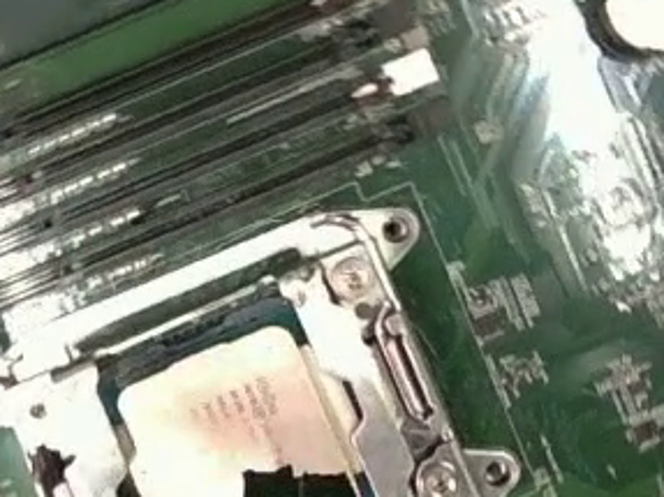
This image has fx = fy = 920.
- What depth does the camera see pixel 394,52 at in centimetres? Round it.
- about 19 centimeters
- Distance of the cpu at 216,412 from the lens in centimetres? Round it.
- about 19 centimeters
- Find the distance between the cpu at 216,412 and pixel 251,10. Report lengths in centimetres. Round it.
- about 8 centimeters
- In this picture, how far from the camera is pixel 554,169 in centimetres? Round it.
- about 20 centimeters
- Between pixel 570,405 and pixel 554,169, how far is it in centimetres? Round it.
- about 5 centimeters
- Tell me the distance from the camera to pixel 570,405. Report lengths in centimetres. Round it.
- about 21 centimeters
- For this image, determine the depth of pixel 190,123. Report lengths in centimetres. Round it.
- about 19 centimeters
- What distance separates pixel 352,364 from the camera in centimetres? Round it.
- about 19 centimeters
